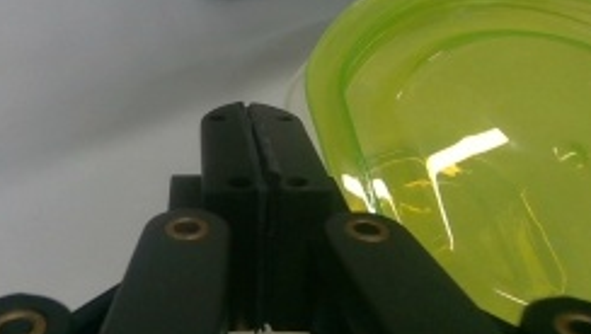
Operator: How far are the green bowl seen at (534, 151) and pixel (483, 1) from each other?
Robot: approximately 5.3 centimeters
Operator: Which lies at the greater depth: pixel (257, 148) or the green bowl seen at (534, 151)?
Robot: the green bowl seen at (534, 151)
Operator: Find which of pixel (366, 199) and pixel (391, 146) lies farther from the camera.
Robot: pixel (391, 146)
Operator: What's the depth of pixel (400, 160) in this frame?
Robot: approximately 16.5 centimeters
Operator: Depth of pixel (265, 52) from the viewer?
Robot: approximately 18.8 centimeters
Operator: Please compute the straight-line distance between pixel (366, 199) and pixel (265, 52).
Robot: approximately 7.6 centimeters
Operator: How far off is pixel (483, 1) from whoever took this picture?
Robot: approximately 18.9 centimeters
Operator: Quick check: how far is pixel (400, 160) from pixel (257, 148)?
Robot: approximately 7.4 centimeters
